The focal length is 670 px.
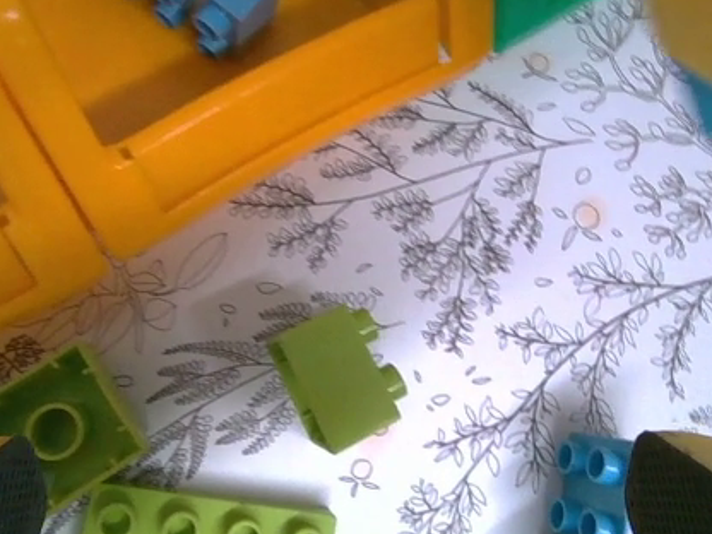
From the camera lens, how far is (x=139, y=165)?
5.83 inches

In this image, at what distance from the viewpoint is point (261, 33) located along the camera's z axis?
20.3 cm

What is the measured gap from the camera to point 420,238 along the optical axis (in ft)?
0.682

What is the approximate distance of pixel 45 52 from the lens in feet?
0.396

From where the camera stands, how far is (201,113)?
0.153 metres

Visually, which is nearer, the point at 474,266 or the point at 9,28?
the point at 9,28

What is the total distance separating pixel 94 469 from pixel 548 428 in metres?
0.130

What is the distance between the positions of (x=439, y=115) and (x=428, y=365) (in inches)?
3.14

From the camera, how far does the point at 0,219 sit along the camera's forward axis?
13.9 cm

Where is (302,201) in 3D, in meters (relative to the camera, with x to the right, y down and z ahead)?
(-0.017, -0.020, 0.201)

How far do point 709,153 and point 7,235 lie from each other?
0.736ft

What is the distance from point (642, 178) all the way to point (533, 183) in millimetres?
41

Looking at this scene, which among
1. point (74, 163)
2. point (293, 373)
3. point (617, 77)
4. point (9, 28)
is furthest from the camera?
point (617, 77)

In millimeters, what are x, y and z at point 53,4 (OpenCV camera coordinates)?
(-90, -78, 189)

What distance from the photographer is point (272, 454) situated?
188 millimetres

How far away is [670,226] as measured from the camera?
22.9 cm

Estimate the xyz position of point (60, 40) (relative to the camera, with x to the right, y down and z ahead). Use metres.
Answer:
(-0.087, -0.067, 0.188)

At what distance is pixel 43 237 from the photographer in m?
0.142

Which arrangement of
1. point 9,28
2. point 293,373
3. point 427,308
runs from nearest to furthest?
point 9,28, point 293,373, point 427,308

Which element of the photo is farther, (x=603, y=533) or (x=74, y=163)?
(x=603, y=533)

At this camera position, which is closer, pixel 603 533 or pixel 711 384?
pixel 603 533

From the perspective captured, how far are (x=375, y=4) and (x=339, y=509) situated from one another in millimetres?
153

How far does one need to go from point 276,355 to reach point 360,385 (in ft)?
0.089
